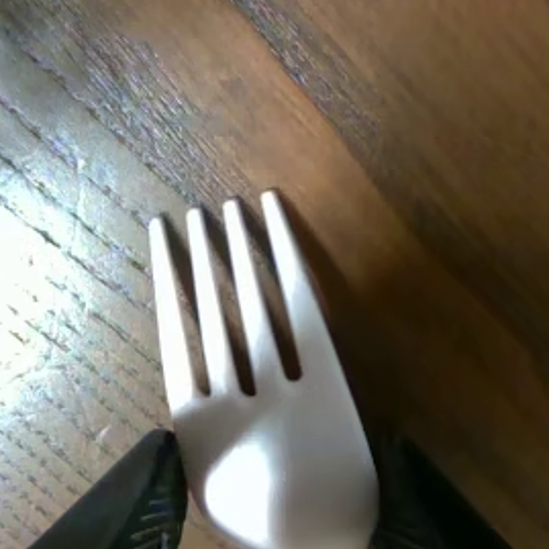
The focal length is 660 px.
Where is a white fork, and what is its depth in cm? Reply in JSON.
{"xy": [274, 443], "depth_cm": 9.0}
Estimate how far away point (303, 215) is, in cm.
8.8
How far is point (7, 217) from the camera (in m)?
0.09
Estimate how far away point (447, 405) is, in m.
0.10
